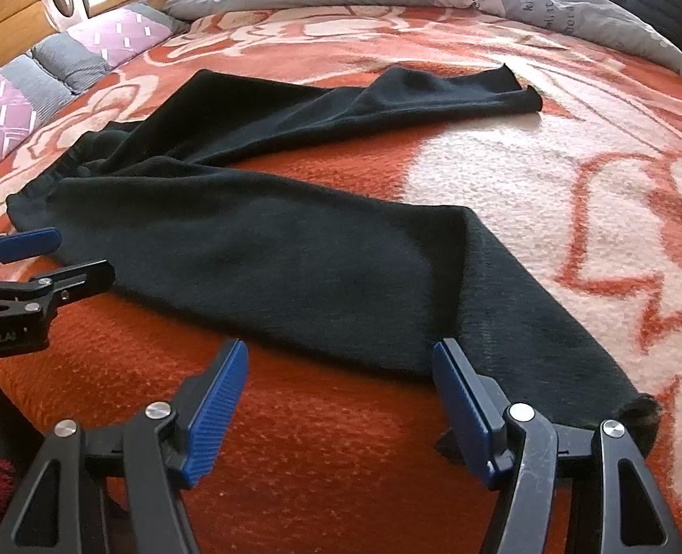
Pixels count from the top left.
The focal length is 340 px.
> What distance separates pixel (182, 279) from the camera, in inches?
~8.2 in
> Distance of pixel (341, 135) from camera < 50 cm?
Yes
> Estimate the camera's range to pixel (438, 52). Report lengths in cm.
~47.5 cm
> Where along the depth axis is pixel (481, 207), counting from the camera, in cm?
~23.3 cm
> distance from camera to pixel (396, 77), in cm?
~33.2 cm
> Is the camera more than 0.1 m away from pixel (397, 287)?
Yes
